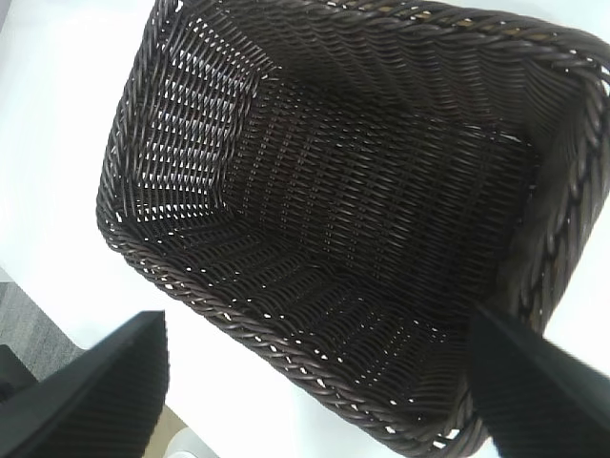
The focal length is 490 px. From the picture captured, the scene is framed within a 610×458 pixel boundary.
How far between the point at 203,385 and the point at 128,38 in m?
0.340

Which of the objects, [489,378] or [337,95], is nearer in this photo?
[489,378]

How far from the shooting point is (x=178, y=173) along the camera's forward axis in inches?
13.21

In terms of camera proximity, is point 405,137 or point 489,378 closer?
point 489,378

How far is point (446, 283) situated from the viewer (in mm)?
291

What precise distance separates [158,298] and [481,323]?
34.6 cm

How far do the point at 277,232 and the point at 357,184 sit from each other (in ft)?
0.221

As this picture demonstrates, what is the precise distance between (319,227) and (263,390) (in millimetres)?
128

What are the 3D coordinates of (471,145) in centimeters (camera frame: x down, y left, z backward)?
(-4.4, -9.8, -29.6)

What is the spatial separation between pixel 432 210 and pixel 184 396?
0.240m

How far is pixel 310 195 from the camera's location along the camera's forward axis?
0.342 meters

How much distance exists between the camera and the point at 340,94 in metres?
0.345

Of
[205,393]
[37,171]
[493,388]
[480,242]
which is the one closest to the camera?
[493,388]

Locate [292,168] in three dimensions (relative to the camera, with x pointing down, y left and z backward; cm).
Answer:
(-3.6, 1.2, -35.1)

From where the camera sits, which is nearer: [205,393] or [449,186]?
[449,186]

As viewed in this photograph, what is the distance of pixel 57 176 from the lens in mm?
493

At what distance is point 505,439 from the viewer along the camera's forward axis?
0.103 m

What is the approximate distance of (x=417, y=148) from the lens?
0.311 m

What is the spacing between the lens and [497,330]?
0.341 ft

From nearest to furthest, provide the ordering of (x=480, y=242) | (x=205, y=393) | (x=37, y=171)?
1. (x=480, y=242)
2. (x=205, y=393)
3. (x=37, y=171)

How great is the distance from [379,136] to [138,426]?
10.06 inches

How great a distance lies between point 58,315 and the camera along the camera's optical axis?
456 millimetres

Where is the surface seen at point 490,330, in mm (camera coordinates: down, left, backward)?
(24, -40, -107)
